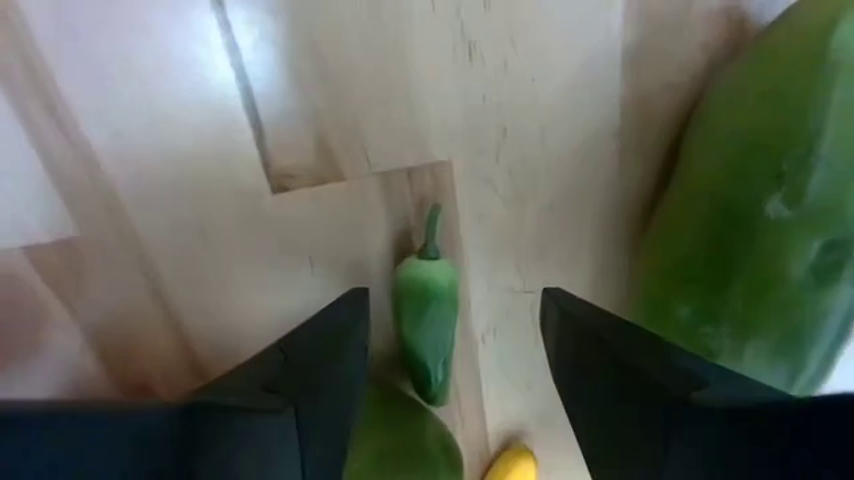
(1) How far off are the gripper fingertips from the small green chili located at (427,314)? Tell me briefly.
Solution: About 1.0 cm straight-line.
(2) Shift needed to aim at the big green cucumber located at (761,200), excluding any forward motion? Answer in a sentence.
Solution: I'd say 6.1 cm to the right and 3.1 cm up.
